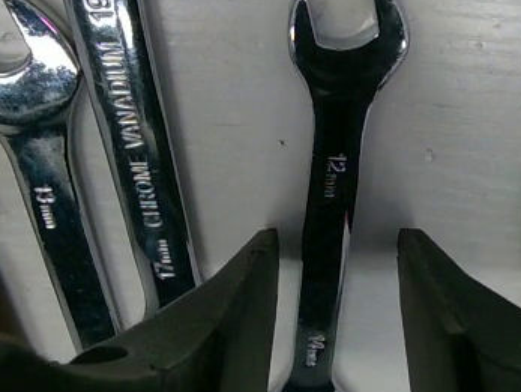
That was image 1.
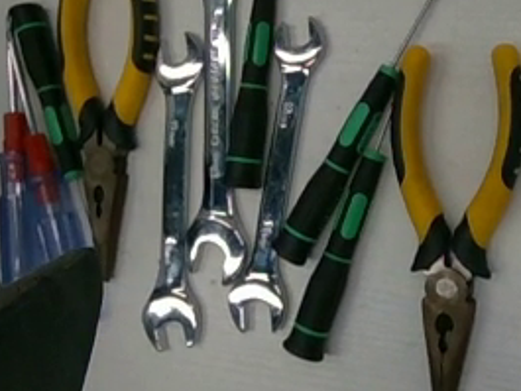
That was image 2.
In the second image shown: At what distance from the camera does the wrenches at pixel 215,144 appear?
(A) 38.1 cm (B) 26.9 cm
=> (A) 38.1 cm
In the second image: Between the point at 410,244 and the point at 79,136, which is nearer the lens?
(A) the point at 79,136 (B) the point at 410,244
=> (B) the point at 410,244
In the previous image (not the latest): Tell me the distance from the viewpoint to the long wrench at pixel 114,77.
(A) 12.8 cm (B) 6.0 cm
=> (A) 12.8 cm
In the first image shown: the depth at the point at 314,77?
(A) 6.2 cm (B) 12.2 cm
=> (B) 12.2 cm
